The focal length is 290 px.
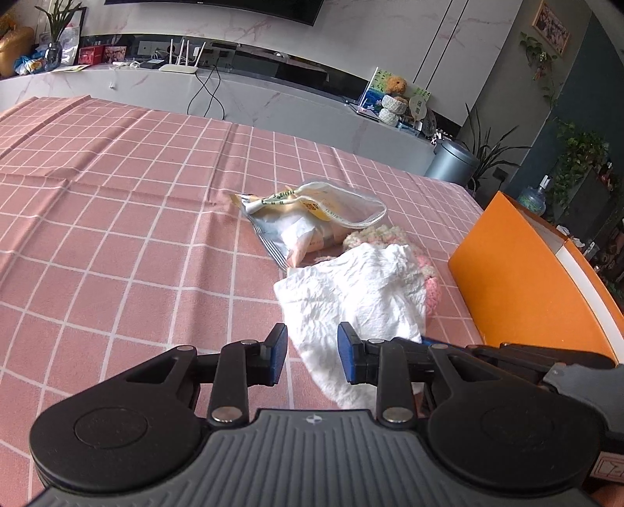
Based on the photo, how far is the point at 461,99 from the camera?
153.2 centimetres

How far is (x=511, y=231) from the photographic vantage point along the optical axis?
25.0cm

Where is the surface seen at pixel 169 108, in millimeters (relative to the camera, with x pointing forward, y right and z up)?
(1184, -736, 776)

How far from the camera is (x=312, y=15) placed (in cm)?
107.5

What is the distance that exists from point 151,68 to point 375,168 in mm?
1342

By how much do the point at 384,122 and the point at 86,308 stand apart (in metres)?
1.679

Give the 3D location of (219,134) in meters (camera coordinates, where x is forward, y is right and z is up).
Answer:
(0.403, -0.147, 0.197)

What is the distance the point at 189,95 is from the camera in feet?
3.815

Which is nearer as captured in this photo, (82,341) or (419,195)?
(82,341)

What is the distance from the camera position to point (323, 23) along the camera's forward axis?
1.181 metres

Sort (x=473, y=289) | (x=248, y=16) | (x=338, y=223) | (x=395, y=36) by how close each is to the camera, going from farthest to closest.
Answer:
1. (x=395, y=36)
2. (x=248, y=16)
3. (x=473, y=289)
4. (x=338, y=223)

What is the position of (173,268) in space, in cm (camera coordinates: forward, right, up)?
(20.2, -10.7, -0.5)

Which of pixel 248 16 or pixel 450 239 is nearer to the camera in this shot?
pixel 450 239

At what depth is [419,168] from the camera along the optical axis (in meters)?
1.625

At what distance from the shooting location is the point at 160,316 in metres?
0.170

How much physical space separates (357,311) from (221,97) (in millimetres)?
1417

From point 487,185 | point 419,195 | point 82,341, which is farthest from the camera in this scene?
point 487,185

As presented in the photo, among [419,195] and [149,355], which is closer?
[149,355]

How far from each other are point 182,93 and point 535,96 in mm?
2418

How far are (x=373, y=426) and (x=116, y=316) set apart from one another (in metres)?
0.174

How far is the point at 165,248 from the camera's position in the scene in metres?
0.212

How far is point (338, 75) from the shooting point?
56.03 inches

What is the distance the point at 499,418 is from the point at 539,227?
0.382 meters
